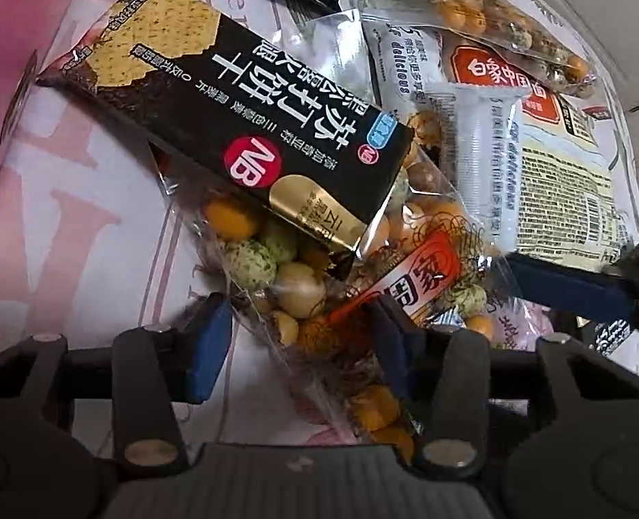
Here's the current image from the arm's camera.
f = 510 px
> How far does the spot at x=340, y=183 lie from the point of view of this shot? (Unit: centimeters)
Approx. 15.6 cm.
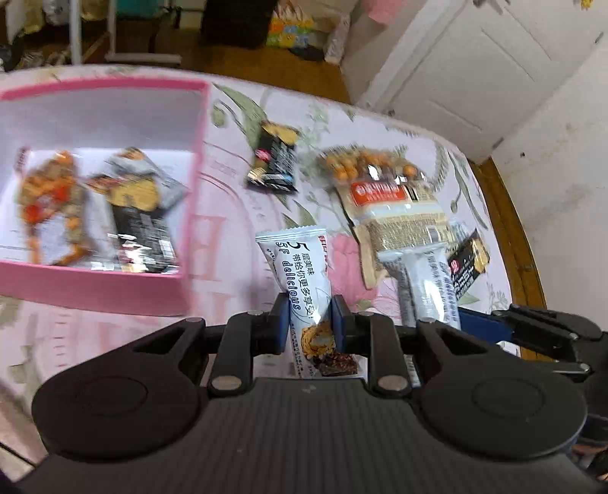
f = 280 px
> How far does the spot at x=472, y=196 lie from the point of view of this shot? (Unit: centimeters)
Approx. 51.4 cm.
